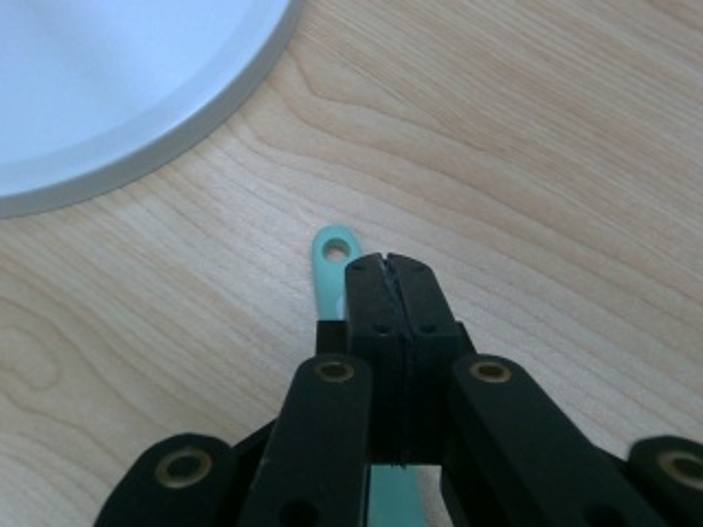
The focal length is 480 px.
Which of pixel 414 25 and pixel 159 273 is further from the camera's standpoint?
pixel 414 25

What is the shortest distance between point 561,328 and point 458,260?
35mm

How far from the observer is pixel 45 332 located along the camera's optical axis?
13.5 cm

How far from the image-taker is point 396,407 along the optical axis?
0.079 metres

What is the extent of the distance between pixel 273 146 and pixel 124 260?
58mm

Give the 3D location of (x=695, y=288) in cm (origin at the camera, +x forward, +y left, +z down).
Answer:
(14.2, -10.2, 0.7)

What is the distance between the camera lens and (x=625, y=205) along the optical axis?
15.0 centimetres

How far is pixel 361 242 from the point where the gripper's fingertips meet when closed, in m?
0.035

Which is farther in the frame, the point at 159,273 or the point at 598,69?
the point at 598,69

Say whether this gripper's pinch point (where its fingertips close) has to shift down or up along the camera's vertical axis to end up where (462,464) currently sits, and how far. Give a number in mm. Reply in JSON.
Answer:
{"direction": "down", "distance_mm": 22}

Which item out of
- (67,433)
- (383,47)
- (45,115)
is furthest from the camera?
(383,47)

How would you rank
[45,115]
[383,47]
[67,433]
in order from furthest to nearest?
[383,47] → [45,115] → [67,433]

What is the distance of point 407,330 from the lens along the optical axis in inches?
3.17

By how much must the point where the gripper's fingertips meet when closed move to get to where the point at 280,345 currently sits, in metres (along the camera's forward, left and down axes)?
(0.023, 0.027, 0.017)

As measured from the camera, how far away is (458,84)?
0.164 m

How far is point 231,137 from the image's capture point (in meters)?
0.156

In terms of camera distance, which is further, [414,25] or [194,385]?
[414,25]

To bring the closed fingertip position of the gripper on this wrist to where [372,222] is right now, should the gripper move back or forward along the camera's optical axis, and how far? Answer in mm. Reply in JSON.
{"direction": "forward", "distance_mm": 35}

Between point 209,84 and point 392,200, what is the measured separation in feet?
0.225

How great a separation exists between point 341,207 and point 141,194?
0.063 m

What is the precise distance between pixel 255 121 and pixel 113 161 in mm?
46

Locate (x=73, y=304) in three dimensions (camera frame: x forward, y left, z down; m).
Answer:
(0.138, 0.081, 0.012)

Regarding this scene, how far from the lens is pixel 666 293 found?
5.55 inches

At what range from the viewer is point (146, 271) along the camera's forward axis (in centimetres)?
14.1

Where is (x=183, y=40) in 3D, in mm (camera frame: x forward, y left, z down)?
(157, 56, -74)

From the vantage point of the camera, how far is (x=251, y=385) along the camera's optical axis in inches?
5.18

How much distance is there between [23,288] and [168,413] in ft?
0.193
